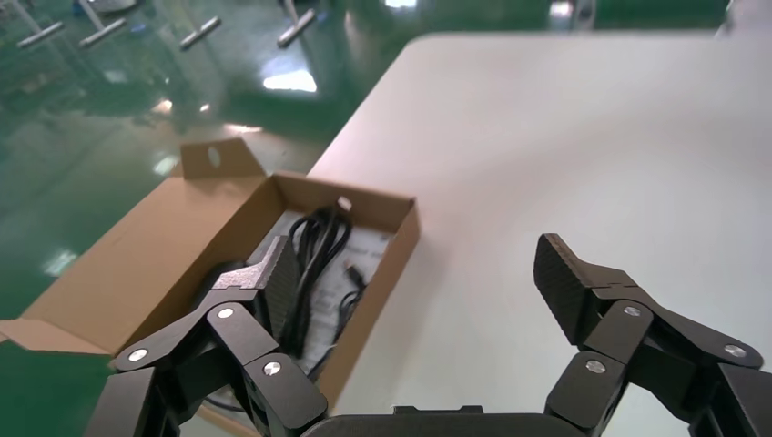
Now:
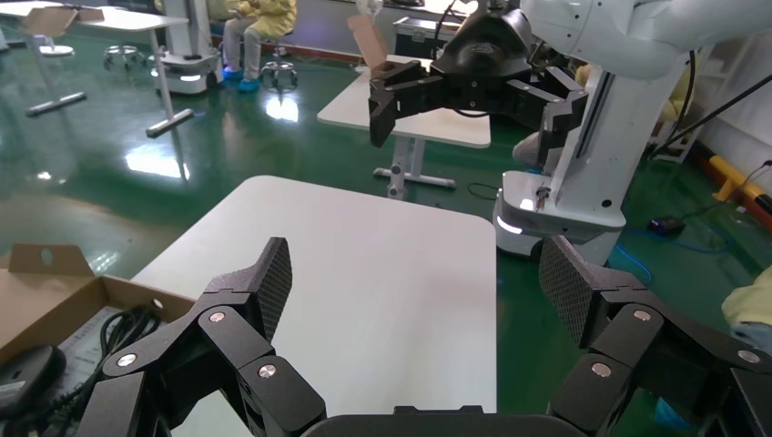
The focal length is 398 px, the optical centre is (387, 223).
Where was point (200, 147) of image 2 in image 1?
[328, 49]
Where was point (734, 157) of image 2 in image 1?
out of view
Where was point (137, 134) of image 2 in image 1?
[270, 48]
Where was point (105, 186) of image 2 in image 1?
[252, 104]
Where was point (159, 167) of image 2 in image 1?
[293, 82]
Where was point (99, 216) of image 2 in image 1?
[253, 133]
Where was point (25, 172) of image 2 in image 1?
[190, 102]
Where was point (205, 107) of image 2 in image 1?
[325, 8]
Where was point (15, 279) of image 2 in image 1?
[191, 187]
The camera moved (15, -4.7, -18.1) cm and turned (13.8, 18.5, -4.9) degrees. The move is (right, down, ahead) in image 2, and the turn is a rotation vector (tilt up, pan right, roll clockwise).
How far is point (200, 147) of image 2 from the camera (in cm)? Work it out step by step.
Match in image 1: (328, 49)
Lens distortion: small
With the camera's turn undone = (328, 49) rotated by (-13.8, -18.5, 4.9) degrees = (207, 134)
Disparity in y = 134 - 147 = -13 px
Pixels from centre = 134 - 223 = -89 px
Depth = (focal length × move down - pixels from centre × move ahead) / disparity = (398 × (-4.7) - (-89) × (-18.1)) / (-13) = (-1870.6 - 1610.9) / (-13) = -3481.5 / (-13) = 267.8 cm
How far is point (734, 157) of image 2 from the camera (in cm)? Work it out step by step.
Match in image 1: out of view, so can't triangulate
Depth by eye ≈ 306.0 cm
